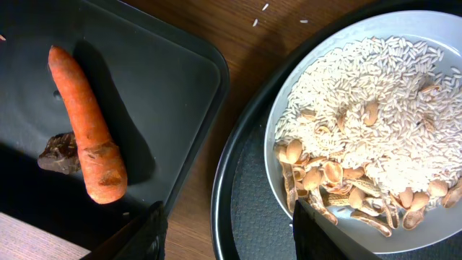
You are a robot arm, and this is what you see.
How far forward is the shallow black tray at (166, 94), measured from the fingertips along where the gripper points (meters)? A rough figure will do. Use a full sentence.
The gripper's remaining advance to be level with the shallow black tray at (166, 94) is 0.12 m.

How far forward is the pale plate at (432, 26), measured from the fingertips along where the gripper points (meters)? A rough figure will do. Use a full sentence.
The gripper's remaining advance to be level with the pale plate at (432, 26) is 0.11 m.

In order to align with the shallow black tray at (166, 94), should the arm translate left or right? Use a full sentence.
To line up with the shallow black tray at (166, 94), the gripper must shift left.

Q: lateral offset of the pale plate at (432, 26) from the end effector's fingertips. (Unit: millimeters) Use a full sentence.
To line the gripper up with the pale plate at (432, 26), it needs to move 144 mm right.

